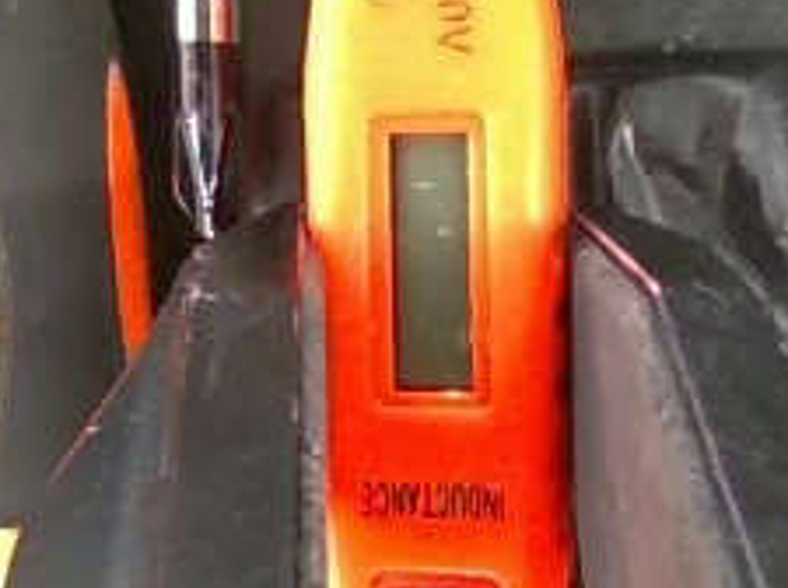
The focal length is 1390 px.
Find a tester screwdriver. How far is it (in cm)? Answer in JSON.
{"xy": [418, 141], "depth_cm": 8.8}
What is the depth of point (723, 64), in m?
0.107
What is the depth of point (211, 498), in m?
0.065
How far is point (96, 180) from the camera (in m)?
0.106
